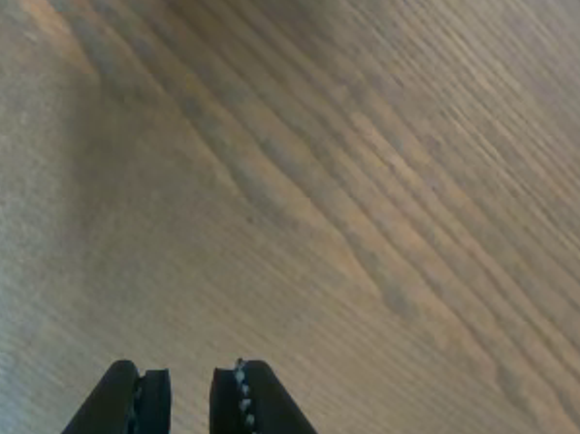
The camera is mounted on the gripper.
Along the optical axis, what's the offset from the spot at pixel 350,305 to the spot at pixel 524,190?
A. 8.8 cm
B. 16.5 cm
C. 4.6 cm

C

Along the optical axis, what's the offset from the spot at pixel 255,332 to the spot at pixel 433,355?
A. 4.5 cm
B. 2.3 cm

A

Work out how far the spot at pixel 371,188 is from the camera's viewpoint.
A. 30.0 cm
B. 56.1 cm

A

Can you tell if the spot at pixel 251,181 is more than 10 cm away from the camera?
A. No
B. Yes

B

